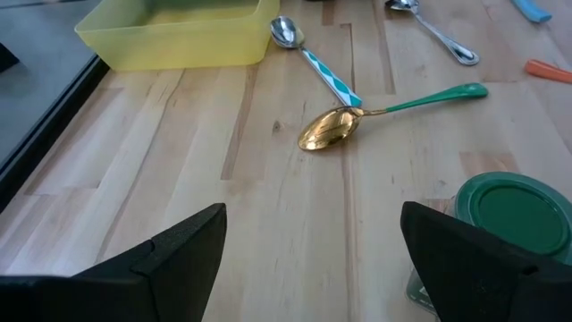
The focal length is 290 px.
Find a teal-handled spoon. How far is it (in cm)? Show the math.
Pixel: (332, 126)
Edges: (299, 138), (471, 83)
Span in pixels = sqrt((471 - 299)^2 + (138 - 83)^2) = 181 px
Physical span: about 18.4 cm
Depth = focal length * physical span / span in pixels = 290 * 18.4 / 181 = 29.5 cm
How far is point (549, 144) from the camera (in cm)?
24.8
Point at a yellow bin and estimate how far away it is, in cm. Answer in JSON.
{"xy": [144, 34], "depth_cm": 36.1}
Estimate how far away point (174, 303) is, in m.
0.07
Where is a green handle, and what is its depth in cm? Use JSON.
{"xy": [469, 90], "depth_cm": 28.6}
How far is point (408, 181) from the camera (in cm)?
24.8
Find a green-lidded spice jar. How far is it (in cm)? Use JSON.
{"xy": [503, 202], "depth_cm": 11.7}
